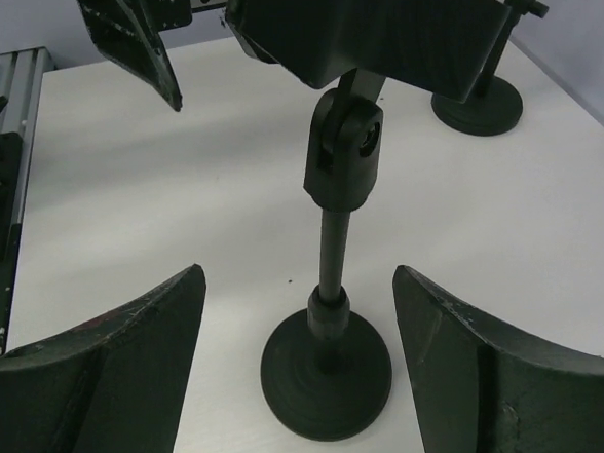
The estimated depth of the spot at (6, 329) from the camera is 15 inches.
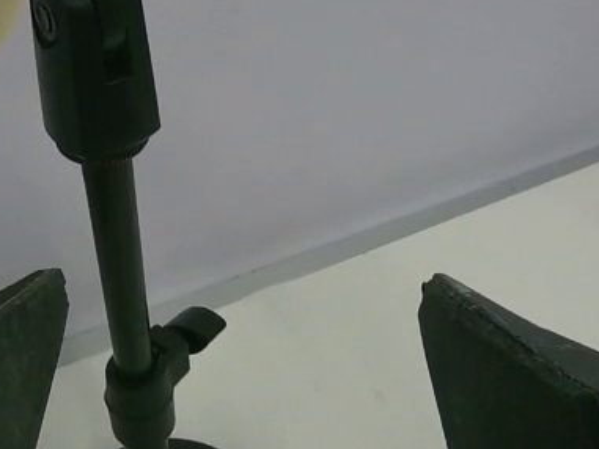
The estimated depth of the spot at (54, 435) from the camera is 13 inches.
